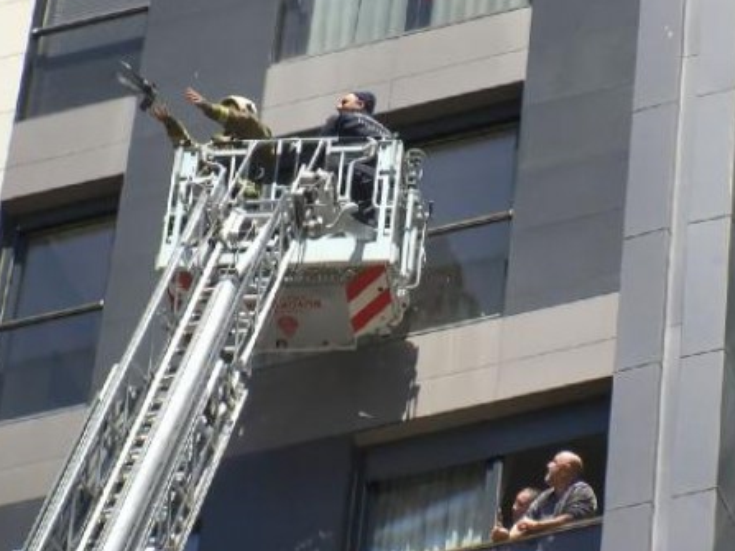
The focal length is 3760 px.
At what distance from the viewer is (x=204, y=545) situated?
39.4 metres

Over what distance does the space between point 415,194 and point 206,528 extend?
4.19m

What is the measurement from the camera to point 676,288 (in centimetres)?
3827

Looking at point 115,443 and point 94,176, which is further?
point 94,176

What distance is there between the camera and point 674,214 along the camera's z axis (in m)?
38.9

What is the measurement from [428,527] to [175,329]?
11.6 feet

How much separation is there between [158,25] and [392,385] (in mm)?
6733

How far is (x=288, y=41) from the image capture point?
4358 centimetres

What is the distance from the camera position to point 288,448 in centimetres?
3997

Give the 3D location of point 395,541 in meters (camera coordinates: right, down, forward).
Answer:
(0.29, 2.78, 39.26)

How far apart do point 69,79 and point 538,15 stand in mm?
6479

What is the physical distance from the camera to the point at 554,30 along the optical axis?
41481 mm

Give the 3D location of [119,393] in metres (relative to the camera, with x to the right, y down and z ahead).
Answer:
(-2.50, 1.19, 37.83)

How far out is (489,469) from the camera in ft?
128

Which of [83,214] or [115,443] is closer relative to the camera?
[115,443]

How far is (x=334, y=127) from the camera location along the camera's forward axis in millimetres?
41027

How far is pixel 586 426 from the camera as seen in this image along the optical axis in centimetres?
3855

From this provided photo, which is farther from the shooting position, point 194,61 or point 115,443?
point 194,61

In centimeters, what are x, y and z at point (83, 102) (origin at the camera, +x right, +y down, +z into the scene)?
(-338, -205, 4463)

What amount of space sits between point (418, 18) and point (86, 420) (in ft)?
26.3

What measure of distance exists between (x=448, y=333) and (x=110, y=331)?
4.24m
